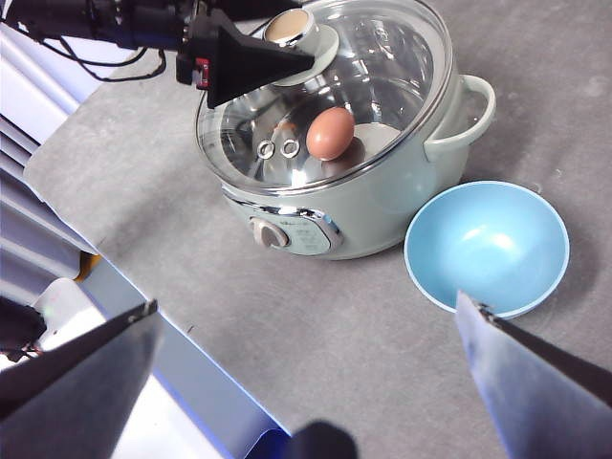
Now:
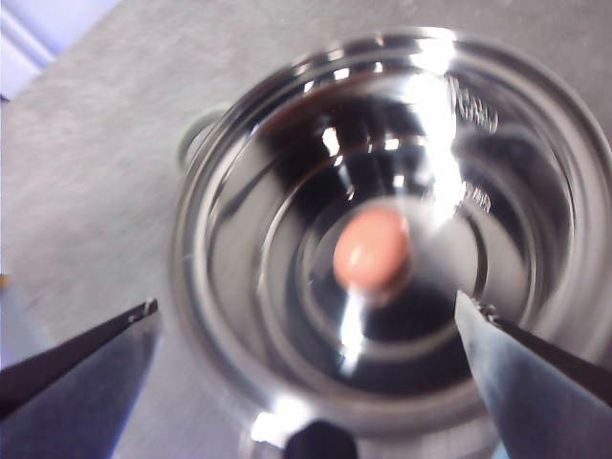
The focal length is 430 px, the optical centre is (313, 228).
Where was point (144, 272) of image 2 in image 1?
[177, 204]
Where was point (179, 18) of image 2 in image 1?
hidden
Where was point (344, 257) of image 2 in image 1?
[312, 139]
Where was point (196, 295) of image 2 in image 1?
[219, 157]
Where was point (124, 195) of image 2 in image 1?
[157, 159]
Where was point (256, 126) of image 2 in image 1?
hidden
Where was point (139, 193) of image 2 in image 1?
[168, 156]
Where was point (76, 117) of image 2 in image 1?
[114, 117]
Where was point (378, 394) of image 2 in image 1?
on the gripper
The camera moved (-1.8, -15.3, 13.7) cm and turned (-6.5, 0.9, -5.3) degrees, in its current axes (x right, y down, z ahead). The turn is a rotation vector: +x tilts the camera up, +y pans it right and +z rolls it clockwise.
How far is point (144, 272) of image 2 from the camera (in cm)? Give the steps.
Match in image 1: (177, 204)
Lens distortion: small
Corrected for the turn = (177, 204) rotated by (6.5, -0.9, 5.3) degrees = (173, 141)
Disparity in y = 141 - 272 = -131 px
Pixels from centre = 141 - 228 = -87 px
Depth = (focal length * move down - pixels from centre * move ahead) / disparity = (430 * (-15.3) - (-87) * 13.7) / (-131) = (-6579 - (-1191.9)) / (-131) = -5387.1 / (-131) = 41.1 cm
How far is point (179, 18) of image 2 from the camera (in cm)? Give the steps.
Match in image 1: hidden, so can't triangulate
Depth by eye ≈ 57.5 cm
